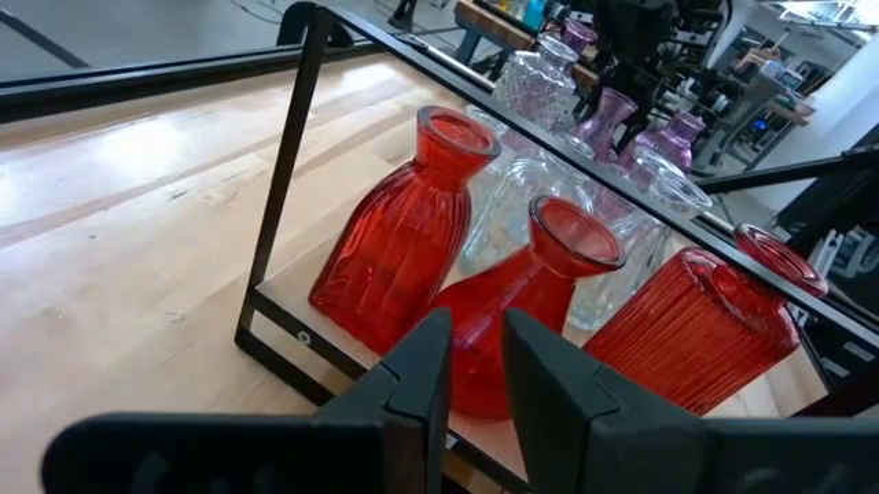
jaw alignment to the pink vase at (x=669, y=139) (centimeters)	right by 19.5 and up by 1.4
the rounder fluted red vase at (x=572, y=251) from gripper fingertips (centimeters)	7.0
